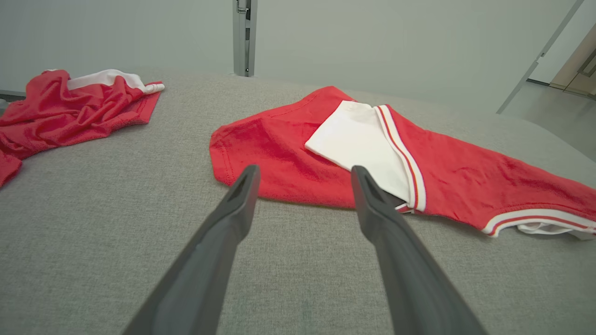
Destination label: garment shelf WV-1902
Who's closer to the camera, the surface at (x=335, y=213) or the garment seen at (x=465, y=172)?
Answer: the surface at (x=335, y=213)
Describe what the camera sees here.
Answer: Red and white pieces of clothing lie on a grey, fabric-like surface, with a pale partition behind them. Two dark gripper fingers reach in from the bottom of the view.
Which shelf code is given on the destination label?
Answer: WV-1902
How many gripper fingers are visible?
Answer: Two gripper fingers are visible.
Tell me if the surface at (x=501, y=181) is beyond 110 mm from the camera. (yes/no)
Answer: yes
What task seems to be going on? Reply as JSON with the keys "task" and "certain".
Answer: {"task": "handling or folding clothes", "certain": false}
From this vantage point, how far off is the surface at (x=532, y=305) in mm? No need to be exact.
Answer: 192 mm
